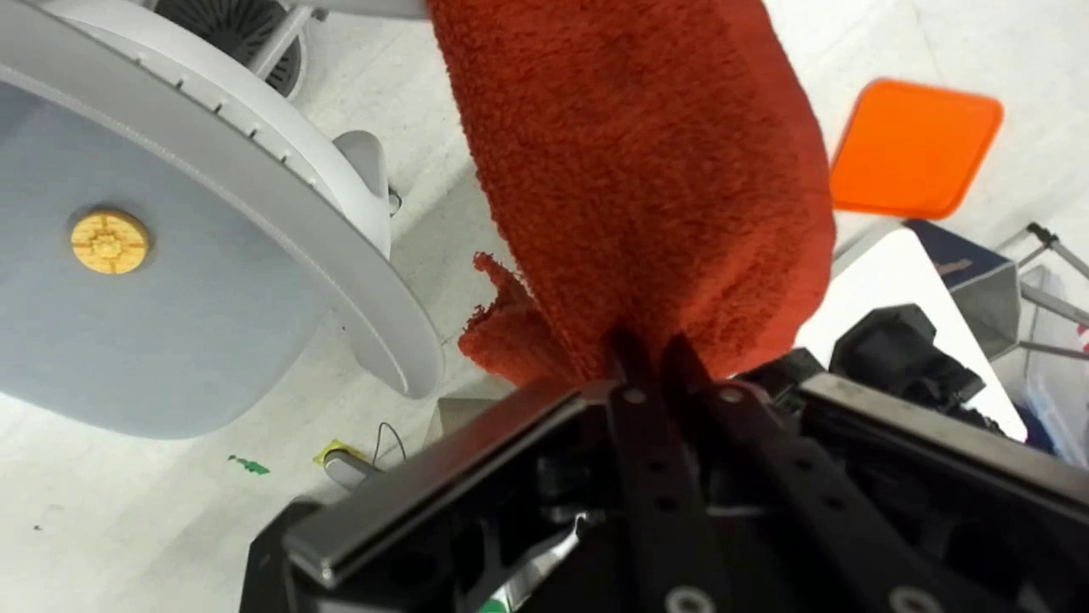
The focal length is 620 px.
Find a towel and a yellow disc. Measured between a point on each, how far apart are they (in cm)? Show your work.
Towel: pixel (630, 170), depth ~ 17.1 cm
Yellow disc: pixel (110, 242), depth ~ 69.5 cm
Difference across the image ~ 50.7 cm
Depth difference = 69.5 - 17.1 = 52.4 cm
Straight-line distance = sqrt(difference across the image**2 + depth difference**2) = sqrt(50.7**2 + 52.4**2) = 72.9 cm
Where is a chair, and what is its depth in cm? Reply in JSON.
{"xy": [282, 196], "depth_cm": 31.2}
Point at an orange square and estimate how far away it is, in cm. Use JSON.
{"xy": [918, 150], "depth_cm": 138.9}
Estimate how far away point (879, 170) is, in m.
1.390
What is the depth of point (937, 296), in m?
0.791
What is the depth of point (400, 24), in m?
1.065
